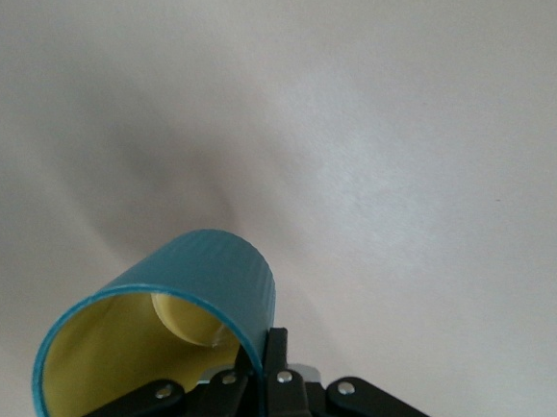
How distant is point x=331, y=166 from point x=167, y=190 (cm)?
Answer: Best guess: 12 cm.
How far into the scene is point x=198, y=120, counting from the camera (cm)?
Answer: Depth: 28 cm.
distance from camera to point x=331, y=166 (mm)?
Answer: Depth: 279 mm.
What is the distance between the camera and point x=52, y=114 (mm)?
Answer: About 277 mm.
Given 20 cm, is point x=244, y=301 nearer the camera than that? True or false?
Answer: true
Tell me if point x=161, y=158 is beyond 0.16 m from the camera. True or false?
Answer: true
